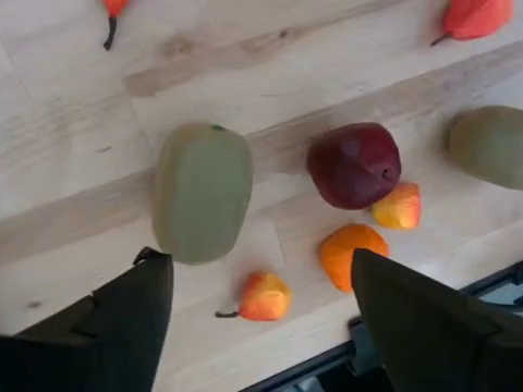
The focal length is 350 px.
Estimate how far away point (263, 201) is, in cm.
22.3
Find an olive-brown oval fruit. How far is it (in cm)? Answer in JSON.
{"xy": [510, 145], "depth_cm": 20.8}
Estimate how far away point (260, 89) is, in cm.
19.6
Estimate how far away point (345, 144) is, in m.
0.175
